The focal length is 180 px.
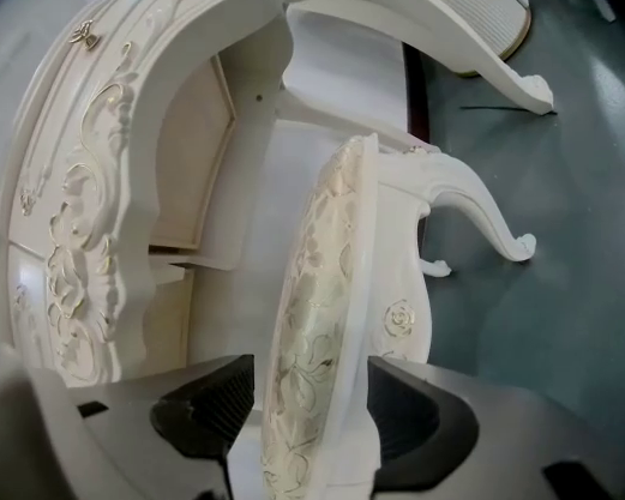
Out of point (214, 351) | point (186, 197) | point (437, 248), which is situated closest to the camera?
point (186, 197)

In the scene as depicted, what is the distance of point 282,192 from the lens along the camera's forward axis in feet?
1.371

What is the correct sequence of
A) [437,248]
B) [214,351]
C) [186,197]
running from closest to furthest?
1. [186,197]
2. [214,351]
3. [437,248]

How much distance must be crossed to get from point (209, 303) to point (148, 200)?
1.071 feet

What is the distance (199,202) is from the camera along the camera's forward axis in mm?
318

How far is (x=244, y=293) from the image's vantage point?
14.32 inches

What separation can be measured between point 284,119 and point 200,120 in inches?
10.21

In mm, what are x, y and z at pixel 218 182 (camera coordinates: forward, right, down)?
(364, -203, -152)

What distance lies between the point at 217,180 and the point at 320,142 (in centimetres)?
28.9

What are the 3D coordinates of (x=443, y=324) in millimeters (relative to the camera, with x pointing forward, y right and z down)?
(382, 337, 181)

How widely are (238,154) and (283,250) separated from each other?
0.811 feet

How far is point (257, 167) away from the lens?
39.1 centimetres

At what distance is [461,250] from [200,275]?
626 millimetres

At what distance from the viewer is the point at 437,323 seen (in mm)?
401

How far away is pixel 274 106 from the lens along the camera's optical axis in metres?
0.395

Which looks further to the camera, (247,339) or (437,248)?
(437,248)

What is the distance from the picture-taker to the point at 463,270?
0.374m

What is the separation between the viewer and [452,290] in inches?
15.32

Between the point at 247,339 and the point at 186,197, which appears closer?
the point at 186,197

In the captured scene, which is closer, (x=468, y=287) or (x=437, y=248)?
(x=468, y=287)

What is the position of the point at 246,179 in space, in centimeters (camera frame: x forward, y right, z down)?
(38.3, -14.6, -16.1)

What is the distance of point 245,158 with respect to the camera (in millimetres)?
383

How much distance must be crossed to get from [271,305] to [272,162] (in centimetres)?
33.7
